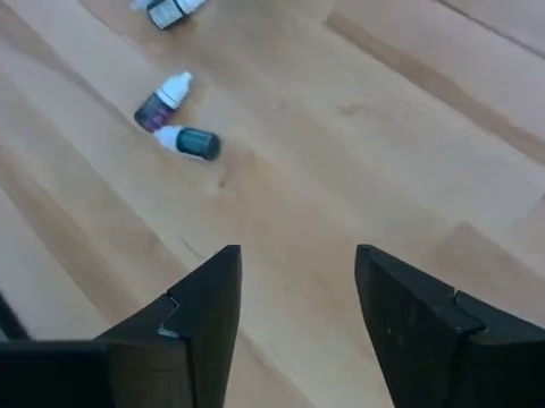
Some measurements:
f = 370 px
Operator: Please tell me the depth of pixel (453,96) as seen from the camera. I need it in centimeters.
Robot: Looks like 20.0 centimeters.
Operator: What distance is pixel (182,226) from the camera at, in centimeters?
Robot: 25.4 centimeters or so.
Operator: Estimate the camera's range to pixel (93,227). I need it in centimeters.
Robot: It's roughly 28.1 centimeters from the lens.
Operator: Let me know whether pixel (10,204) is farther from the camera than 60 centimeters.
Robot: no
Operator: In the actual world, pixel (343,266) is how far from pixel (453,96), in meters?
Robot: It's about 0.112 meters.
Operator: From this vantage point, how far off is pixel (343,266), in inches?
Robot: Maybe 8.5 inches.
